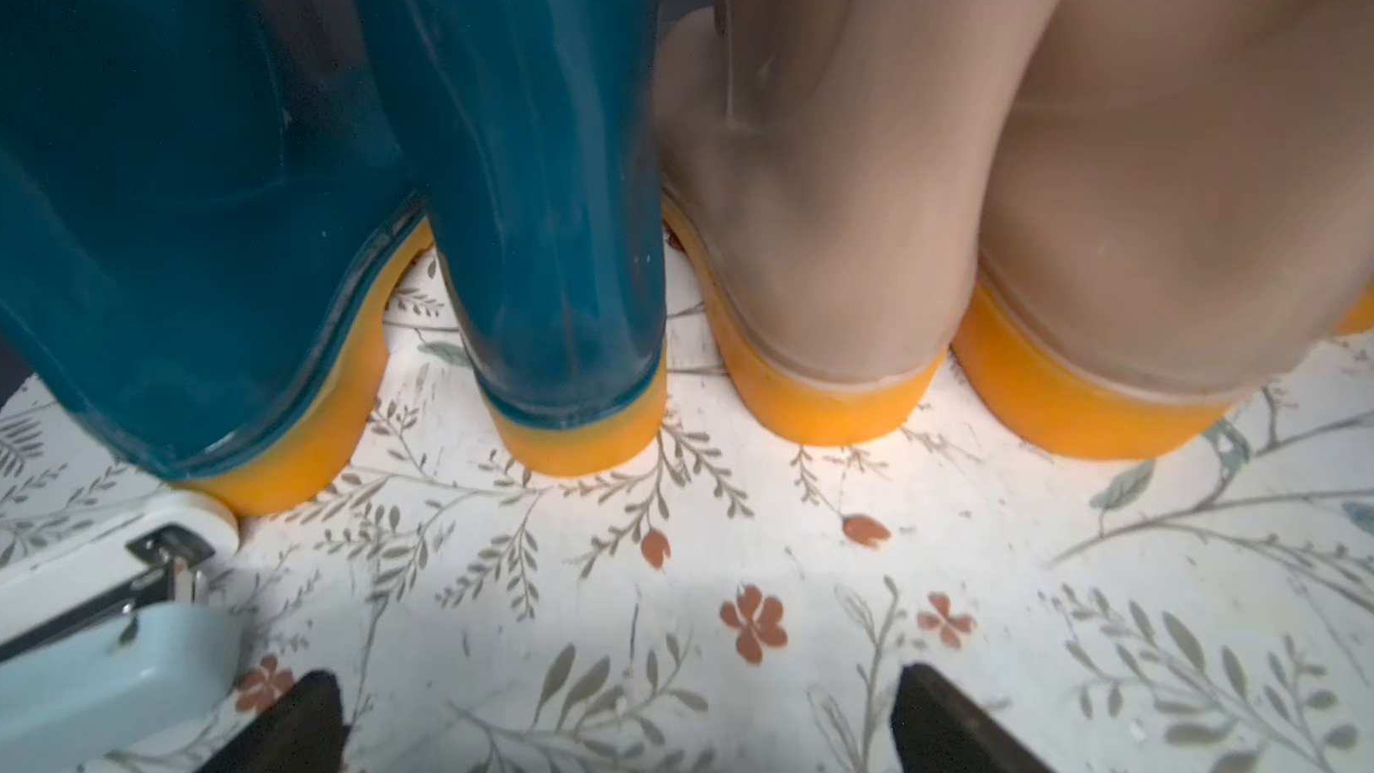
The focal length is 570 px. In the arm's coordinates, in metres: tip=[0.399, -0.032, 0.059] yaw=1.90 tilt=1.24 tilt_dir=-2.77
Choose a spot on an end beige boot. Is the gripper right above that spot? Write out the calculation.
End beige boot: at (834, 89)
Where the gripper would land: (637, 755)
Error right in the image ≈ 0.048 m
Error up in the image ≈ 0.076 m
Image right, in the arm's axes = (cos(yaw), sin(yaw)) = (cos(1.90), sin(1.90)) = (-0.323, 0.946)
Image up, in the arm's axes = (-sin(yaw), cos(yaw)) = (-0.946, -0.323)
Move = error right × image right + error up × image up = 0.048 × (-0.323, 0.946) + 0.076 × (-0.946, -0.323) = (-0.087, 0.021) m
Goal = tip + move = (0.399, -0.032) + (-0.087, 0.021) = (0.312, -0.011) m
Distance to move = √((-0.087)² + 0.021²) = 0.089 m
Lined up (within 0.02 m)? 0.089 ≥ 0.02, so no
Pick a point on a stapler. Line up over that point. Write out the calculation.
Stapler: at (67, 656)
Where the gripper would land: (637, 755)
Error right in the image ≈ -0.127 m
Error up in the image ≈ 0.016 m
Image right, in the arm's axes = (cos(yaw), sin(yaw)) = (cos(1.90), sin(1.90)) = (-0.323, 0.946)
Image up, in the arm's axes = (-sin(yaw), cos(yaw)) = (-0.946, -0.323)
Move = error right × image right + error up × image up = -0.127 × (-0.323, 0.946) + 0.016 × (-0.946, -0.323) = (0.026, -0.125) m
Goal = tip + move = (0.399, -0.032) + (0.026, -0.125) = (0.425, -0.157) m
Distance to move = √(0.026² + (-0.125)²) = 0.128 m
Lined up already (within 0.02 m)? 0.128 ≥ 0.02, so no
